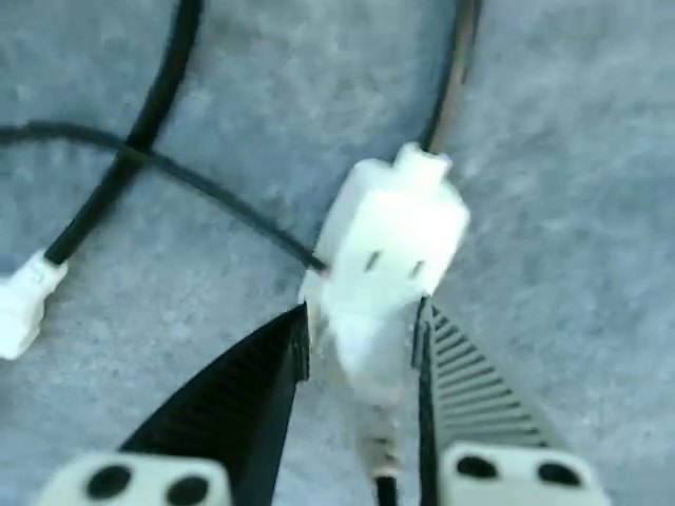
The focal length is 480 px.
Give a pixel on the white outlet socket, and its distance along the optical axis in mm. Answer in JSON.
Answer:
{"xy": [390, 237], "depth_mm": 119}

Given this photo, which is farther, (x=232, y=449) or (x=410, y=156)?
(x=410, y=156)

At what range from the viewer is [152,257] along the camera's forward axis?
5.62 inches

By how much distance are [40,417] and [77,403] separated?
0.021m

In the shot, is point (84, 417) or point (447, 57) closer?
point (447, 57)

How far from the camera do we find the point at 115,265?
0.145 m

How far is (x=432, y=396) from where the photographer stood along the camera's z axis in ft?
0.303

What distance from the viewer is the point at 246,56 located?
110mm

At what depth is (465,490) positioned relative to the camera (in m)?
0.071

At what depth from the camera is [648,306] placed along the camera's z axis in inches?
5.74

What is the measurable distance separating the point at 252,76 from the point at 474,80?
0.170 feet

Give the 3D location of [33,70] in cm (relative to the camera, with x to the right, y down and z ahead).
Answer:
(-7.2, -4.3, 11.3)

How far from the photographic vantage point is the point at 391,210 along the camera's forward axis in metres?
0.116

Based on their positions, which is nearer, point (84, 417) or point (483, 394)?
point (483, 394)

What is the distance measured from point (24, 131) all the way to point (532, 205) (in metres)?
0.132

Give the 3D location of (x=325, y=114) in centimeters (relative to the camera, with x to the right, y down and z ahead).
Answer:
(-0.3, -3.4, 11.6)

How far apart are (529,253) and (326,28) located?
82 mm

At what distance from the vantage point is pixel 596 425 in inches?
7.01
